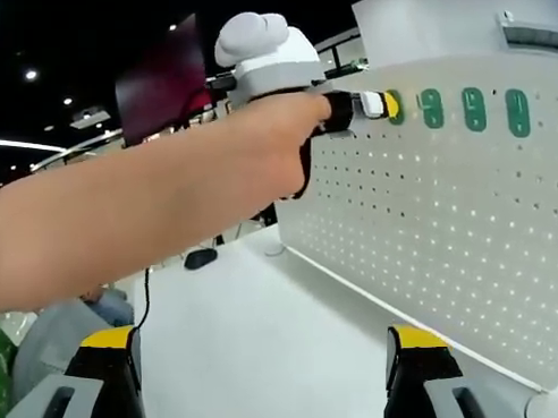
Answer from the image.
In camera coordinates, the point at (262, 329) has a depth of 0.376 meters.
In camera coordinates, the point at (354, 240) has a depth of 0.397 meters.
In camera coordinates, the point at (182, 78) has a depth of 0.656 meters.
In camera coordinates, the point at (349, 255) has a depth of 0.420 meters.
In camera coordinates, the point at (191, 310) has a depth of 0.444 meters.
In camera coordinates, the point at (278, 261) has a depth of 0.588 meters.
